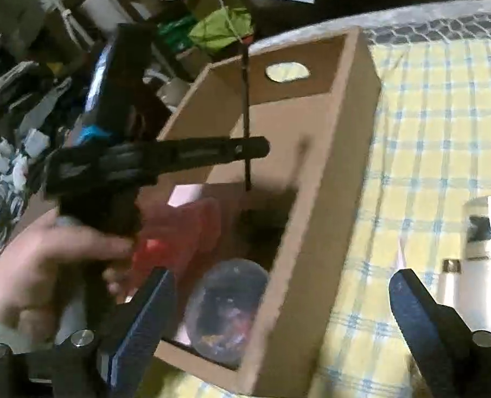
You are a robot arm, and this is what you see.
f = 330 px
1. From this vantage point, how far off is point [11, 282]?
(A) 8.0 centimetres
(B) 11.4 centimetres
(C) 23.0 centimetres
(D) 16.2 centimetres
(D) 16.2 centimetres
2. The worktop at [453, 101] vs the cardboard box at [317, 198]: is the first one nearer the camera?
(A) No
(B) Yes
(A) No
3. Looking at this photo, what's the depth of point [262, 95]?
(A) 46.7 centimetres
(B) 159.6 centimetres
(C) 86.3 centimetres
(A) 46.7 centimetres
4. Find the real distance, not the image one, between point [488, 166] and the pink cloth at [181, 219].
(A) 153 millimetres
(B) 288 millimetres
(B) 288 millimetres
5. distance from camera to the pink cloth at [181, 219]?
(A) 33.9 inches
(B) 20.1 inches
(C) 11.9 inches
(C) 11.9 inches
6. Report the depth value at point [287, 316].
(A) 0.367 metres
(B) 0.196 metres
(B) 0.196 metres
